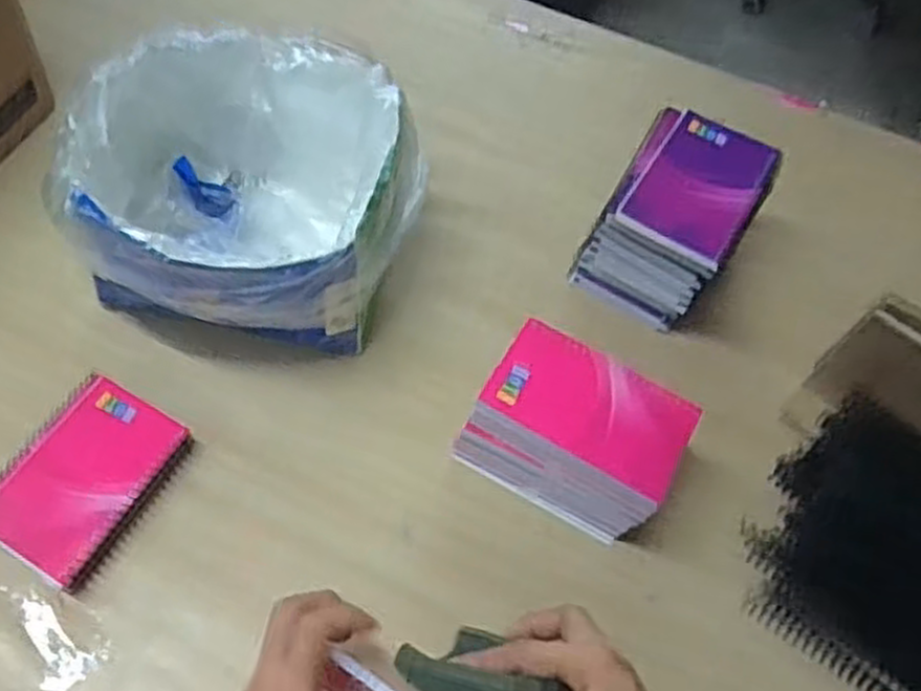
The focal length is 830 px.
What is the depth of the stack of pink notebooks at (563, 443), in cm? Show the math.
Opposite edges: (483, 384), (670, 489)
Actual size ≈ 15.1 cm
Size in pixels = √((670 − 483)² + (489 − 384)²) = 214 px
Distance = focal length × actual size ÷ size in pixels = 830 × 15.1 ÷ 214 = 58.6 cm
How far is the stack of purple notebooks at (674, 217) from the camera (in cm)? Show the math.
Opposite edges: (729, 126), (622, 308)
Actual size ≈ 17.1 cm
Size in pixels = √((729 − 622)² + (308 − 126)²) = 211 px
Distance = focal length × actual size ÷ size in pixels = 830 × 17.1 ÷ 211 = 67.3 cm
